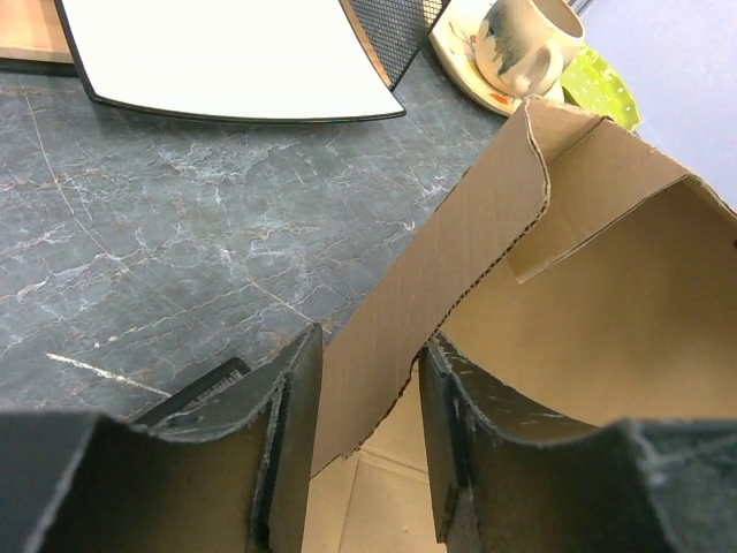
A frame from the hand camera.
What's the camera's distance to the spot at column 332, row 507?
About 9.0 in

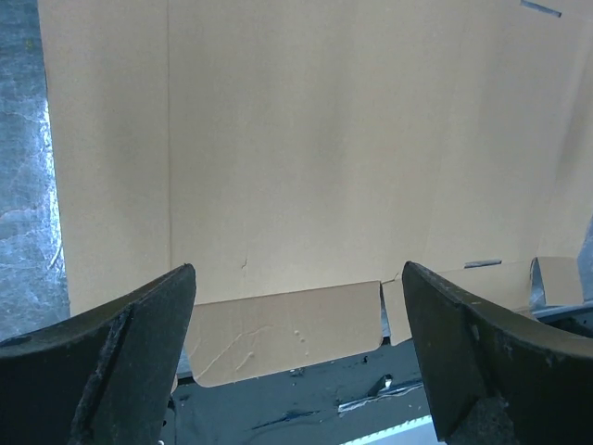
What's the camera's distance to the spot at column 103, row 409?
About 3.2 in

